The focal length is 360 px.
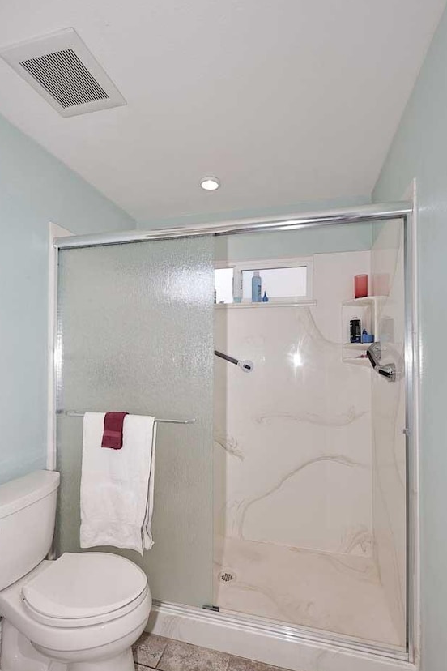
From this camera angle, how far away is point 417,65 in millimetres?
1294

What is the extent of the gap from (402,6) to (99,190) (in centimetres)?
172

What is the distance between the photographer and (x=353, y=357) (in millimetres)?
2168

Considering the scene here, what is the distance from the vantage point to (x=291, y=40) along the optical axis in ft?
3.98

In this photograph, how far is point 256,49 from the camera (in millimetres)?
1247

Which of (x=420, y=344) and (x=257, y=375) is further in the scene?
(x=257, y=375)

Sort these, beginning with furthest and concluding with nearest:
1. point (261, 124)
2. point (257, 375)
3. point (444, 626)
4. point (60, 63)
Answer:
point (257, 375) → point (261, 124) → point (60, 63) → point (444, 626)

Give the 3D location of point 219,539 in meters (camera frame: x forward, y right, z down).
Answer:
(2.34, -0.03, 1.38)

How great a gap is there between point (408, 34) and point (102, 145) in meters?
1.31

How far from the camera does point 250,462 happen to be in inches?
93.7

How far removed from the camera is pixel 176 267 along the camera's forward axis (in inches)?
66.2

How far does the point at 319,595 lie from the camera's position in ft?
5.89

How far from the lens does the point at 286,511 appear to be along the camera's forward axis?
230 centimetres

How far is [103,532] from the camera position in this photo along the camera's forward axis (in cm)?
160

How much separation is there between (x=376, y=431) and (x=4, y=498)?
6.11 ft

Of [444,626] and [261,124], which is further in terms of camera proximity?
[261,124]

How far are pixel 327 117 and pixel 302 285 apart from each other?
3.38ft

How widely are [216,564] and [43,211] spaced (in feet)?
7.15

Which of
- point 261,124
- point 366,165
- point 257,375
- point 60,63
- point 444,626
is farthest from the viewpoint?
point 257,375

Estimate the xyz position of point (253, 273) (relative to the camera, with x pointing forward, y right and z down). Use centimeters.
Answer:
(253, 21, -43)

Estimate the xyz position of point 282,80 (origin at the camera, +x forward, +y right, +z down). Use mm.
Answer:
(1375, 219, -941)

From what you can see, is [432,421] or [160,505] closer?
[432,421]

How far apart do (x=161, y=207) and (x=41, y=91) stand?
3.65ft
